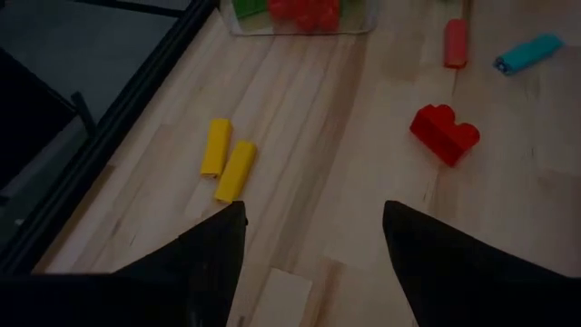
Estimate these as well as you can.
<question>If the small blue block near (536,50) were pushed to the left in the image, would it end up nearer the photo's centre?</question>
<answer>yes</answer>
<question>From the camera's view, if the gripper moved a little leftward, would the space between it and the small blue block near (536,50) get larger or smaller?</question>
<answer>larger</answer>
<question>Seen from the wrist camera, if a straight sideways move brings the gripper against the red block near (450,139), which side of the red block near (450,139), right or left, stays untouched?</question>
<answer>right</answer>
